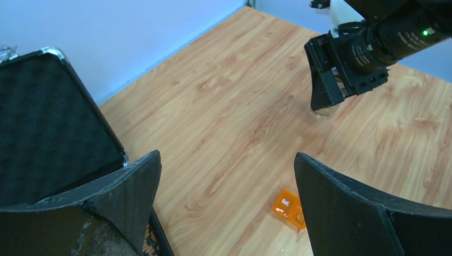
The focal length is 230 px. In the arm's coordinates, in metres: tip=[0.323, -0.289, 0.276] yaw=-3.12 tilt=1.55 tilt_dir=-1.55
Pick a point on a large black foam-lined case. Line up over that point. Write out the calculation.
Large black foam-lined case: at (48, 122)
Going straight down, the gripper lands at: (242, 244)
Offset right in the picture ≈ -0.278 m
Offset up in the picture ≈ 0.138 m
Picture right, in the arm's axes = (cos(yaw), sin(yaw)) = (cos(-3.12), sin(-3.12)) = (-1.000, -0.022)
Picture up, in the arm's axes = (-sin(yaw), cos(yaw)) = (0.022, -1.000)
Move = offset right * picture right + offset up * picture up = -0.278 * (-1.000, -0.022) + 0.138 * (0.022, -1.000) = (0.281, -0.132) m
Target = tip + move = (0.323, -0.289) + (0.281, -0.132) = (0.604, -0.421) m
Length of the move = sqrt(0.281^2 + (-0.132)^2) = 0.310 m
Lined up before the move (within 0.02 m)? 0.310 >= 0.02, so no
